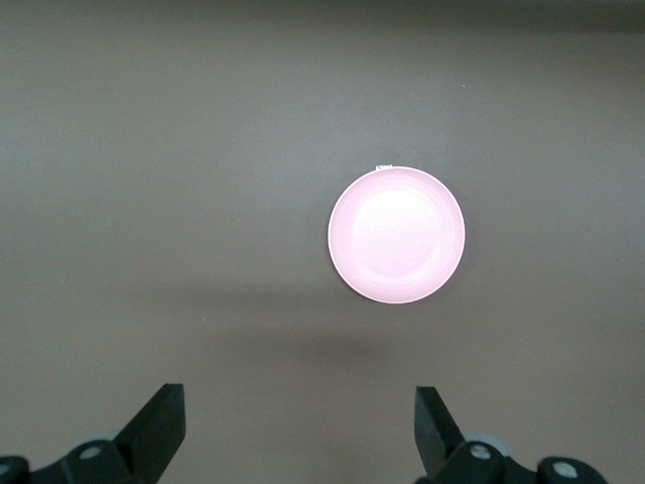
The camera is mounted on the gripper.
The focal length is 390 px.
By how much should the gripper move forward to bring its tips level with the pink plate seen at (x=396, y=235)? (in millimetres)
422 millimetres

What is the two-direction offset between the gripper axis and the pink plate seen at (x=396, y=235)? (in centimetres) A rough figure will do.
right: 11 centimetres, then up: 4 centimetres

